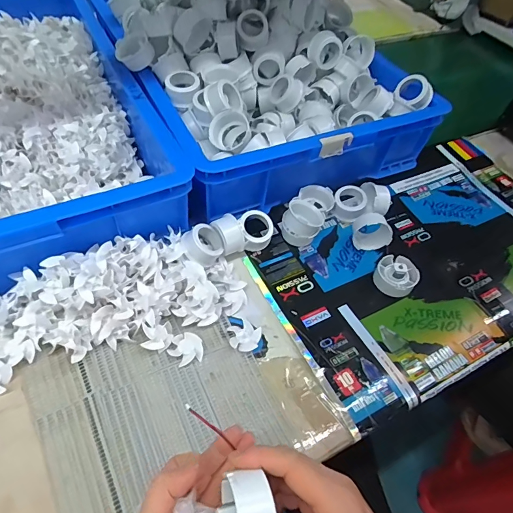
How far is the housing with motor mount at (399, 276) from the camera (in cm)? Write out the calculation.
Edge pixels: (372, 276), (420, 276)
Physical span ~ 6.4 cm
Apparent span = 420 - 372 = 48 px
Focal length ~ 380 px
Distance = focal length * physical span / apparent span = 380 * 6.4 / 48 = 50.7 cm
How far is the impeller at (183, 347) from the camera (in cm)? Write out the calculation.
Edge pixels: (167, 349), (203, 349)
Physical span ~ 4.1 cm
Apparent span = 203 - 167 = 36 px
Distance = focal length * physical span / apparent span = 380 * 4.1 / 36 = 43.3 cm
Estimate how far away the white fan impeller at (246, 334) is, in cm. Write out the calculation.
Edge pixels: (227, 330), (261, 330)
Physical span ~ 4.1 cm
Apparent span = 261 - 227 = 34 px
Distance = focal length * physical span / apparent span = 380 * 4.1 / 34 = 45.8 cm
